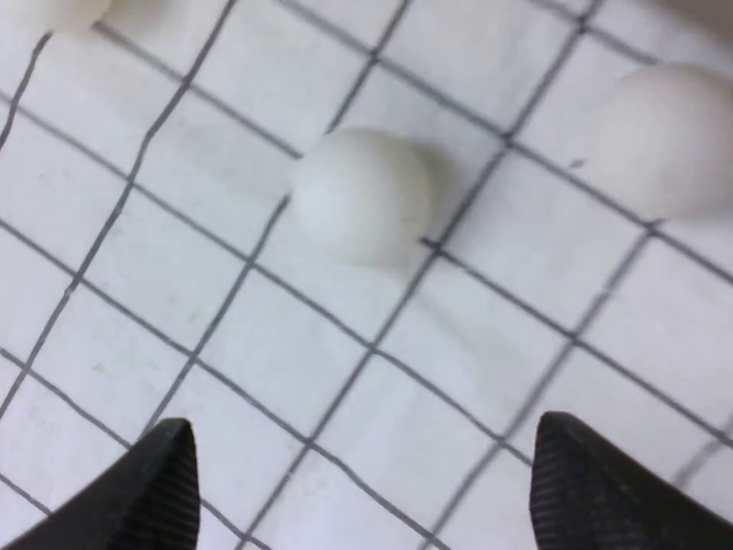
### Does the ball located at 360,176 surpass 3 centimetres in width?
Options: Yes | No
Yes

